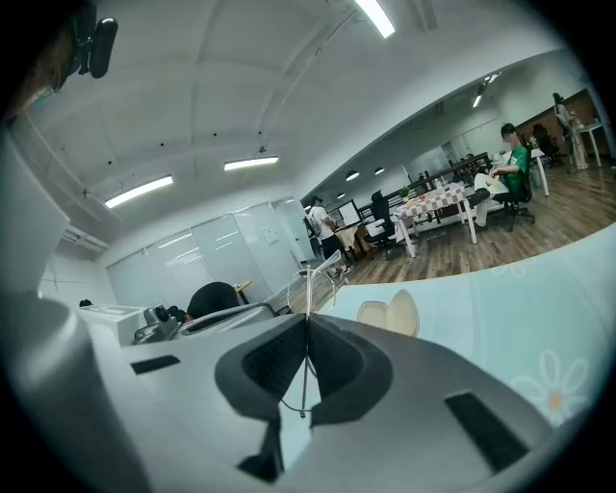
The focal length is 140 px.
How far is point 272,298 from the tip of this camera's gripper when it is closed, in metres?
3.537

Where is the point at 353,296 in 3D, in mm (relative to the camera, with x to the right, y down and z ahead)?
(180, 205, 534)

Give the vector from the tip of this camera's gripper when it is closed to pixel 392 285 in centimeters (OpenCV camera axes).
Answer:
(31.0, 9.7, 36.1)

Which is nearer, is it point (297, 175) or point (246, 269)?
point (246, 269)

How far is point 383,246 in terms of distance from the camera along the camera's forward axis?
2.840 m

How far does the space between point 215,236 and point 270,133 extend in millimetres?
2774

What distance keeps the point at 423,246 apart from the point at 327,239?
1.655m

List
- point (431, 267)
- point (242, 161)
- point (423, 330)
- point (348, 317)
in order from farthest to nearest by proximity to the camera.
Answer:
1. point (242, 161)
2. point (431, 267)
3. point (348, 317)
4. point (423, 330)

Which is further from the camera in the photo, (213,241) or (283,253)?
(283,253)

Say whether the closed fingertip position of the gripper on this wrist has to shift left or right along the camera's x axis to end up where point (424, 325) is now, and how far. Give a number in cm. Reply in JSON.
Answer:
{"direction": "right", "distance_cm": 26.8}

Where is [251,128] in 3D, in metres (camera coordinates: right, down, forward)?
(-1.236, -2.544, 2.587)

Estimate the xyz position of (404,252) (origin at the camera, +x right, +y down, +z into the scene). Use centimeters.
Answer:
(163.0, 15.3, 216.9)

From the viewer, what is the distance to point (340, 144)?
2.897 metres

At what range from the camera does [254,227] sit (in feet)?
11.624

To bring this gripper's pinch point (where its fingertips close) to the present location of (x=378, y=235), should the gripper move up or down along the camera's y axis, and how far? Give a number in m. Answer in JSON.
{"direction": "up", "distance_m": 0.197}

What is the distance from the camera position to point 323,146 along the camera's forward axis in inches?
125.83

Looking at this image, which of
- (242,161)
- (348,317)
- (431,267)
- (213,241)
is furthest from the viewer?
(213,241)

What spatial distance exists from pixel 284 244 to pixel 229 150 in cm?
263.9

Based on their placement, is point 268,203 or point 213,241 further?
point 268,203

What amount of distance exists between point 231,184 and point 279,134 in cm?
177.6

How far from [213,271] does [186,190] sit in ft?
6.646

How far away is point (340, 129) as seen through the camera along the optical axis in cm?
271.1

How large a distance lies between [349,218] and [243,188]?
2833 millimetres

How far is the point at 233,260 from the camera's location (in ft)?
10.184

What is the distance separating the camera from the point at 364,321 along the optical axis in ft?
1.059

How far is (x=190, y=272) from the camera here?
2524mm

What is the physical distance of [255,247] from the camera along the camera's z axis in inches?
136.23
